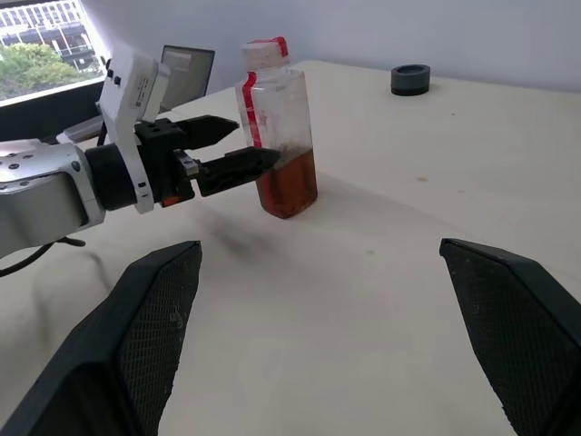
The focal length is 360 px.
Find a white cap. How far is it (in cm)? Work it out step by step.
Position in the image: (260, 54)
Edge pixels: (243, 57), (287, 50)
Span in the image = √((287 - 243)² + (57 - 50)²) = 45 px
Physical span ≈ 3.7 cm
Depth = focal length · physical span / span in the image = 360 · 3.7 / 45 = 29.6 cm
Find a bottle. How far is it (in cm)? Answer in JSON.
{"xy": [273, 102], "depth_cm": 29.9}
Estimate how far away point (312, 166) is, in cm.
35.9
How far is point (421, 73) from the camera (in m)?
0.586
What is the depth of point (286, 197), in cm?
34.8
